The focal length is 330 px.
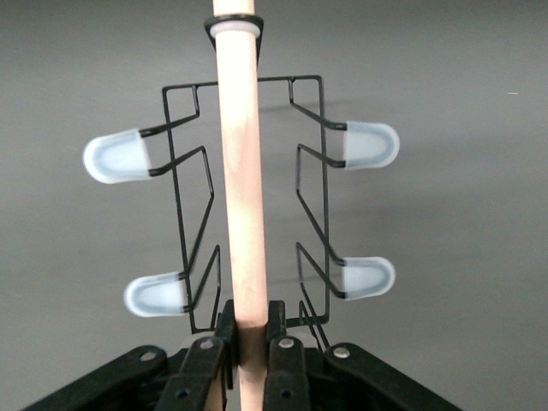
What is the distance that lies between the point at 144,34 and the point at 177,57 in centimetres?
4.7

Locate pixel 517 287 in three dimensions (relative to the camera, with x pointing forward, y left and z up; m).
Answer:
(0.499, -0.365, -0.118)

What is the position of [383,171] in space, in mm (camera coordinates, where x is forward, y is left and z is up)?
(450, -144, 51)

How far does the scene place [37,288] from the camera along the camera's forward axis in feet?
1.631

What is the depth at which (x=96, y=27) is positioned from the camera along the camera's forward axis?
0.399 metres

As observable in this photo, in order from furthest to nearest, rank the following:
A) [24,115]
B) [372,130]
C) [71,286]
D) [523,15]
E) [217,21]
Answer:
[71,286] → [24,115] → [523,15] → [372,130] → [217,21]

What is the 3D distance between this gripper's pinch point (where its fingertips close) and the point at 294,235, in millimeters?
313

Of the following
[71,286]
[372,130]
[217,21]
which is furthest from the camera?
[71,286]

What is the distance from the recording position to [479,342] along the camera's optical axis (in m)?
0.526

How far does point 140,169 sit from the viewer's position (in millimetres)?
134

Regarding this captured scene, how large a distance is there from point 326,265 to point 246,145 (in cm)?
38.3

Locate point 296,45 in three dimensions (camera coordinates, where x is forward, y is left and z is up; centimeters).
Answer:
(40.5, -2.5, 20.1)

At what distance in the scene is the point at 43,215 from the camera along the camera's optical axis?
1.525 ft

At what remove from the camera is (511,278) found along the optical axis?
495mm

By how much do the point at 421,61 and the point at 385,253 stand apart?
26.1 centimetres

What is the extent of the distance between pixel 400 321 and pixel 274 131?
348mm

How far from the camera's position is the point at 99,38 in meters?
0.402

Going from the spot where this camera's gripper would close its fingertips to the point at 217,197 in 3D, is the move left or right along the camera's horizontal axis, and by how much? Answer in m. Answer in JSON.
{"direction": "left", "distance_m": 0.071}

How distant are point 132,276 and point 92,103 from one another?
248mm

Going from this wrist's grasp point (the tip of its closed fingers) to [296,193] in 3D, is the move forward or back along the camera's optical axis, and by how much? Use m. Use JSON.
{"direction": "forward", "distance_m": 0.289}

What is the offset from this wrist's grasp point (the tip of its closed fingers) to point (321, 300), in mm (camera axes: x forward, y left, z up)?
(339, -78, -76)

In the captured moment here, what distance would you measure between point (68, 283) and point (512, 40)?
0.689m

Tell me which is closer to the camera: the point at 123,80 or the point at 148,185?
the point at 123,80

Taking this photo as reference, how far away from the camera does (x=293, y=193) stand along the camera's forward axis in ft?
1.500

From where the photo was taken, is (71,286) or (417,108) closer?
(417,108)

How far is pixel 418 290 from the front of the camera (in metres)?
0.500
